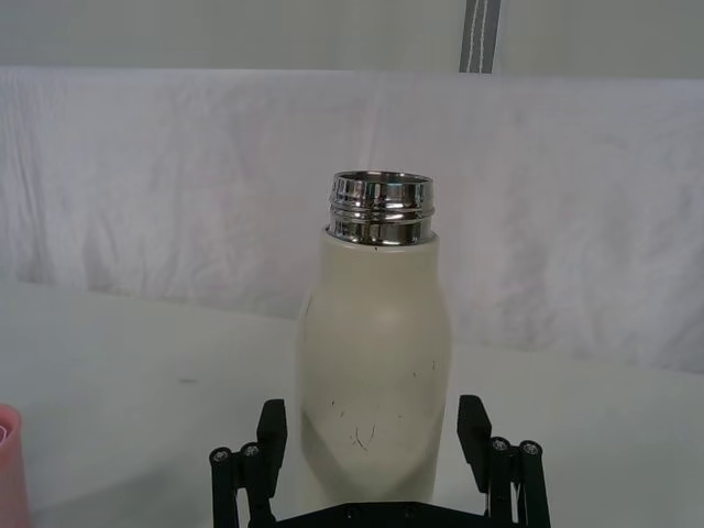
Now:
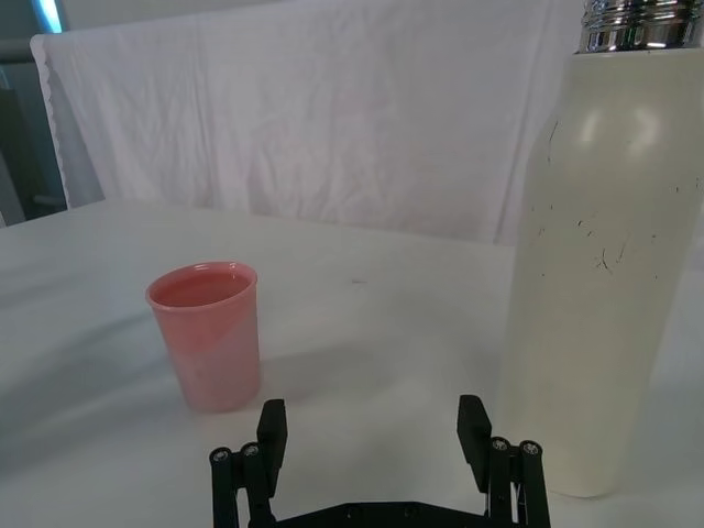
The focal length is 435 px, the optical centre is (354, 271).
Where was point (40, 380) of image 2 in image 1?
out of view
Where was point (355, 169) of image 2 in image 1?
[204, 244]
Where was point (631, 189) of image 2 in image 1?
[376, 377]
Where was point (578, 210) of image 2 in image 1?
[333, 391]
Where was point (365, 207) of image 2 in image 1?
[215, 282]
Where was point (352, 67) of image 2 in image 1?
[198, 142]
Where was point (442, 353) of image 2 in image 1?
hidden
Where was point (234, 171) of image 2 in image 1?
[67, 238]
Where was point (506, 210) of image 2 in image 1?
hidden
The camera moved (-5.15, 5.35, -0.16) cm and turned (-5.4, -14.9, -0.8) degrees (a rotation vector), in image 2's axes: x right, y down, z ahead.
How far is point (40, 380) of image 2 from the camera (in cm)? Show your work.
Match in image 1: out of view, so can't triangulate
Depth by eye ~ 32.9 cm
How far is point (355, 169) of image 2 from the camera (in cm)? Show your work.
Match in image 1: (204, 244)
Lens distortion: small
Corrected for the turn = (204, 244) rotated by (5.4, 14.9, 0.8) degrees = (322, 204)
Shift in y = 204 - 169 = 35 px
Pixels from centre = 204 - 271 = -67 px
Depth = (focal length * move down - pixels from centre * move ahead) / shift = (435 * 5.35 - (-67) * (-0.16)) / 35 = (2327.25 - 10.72) / 35 = 2316.53 / 35 = 66.2 cm
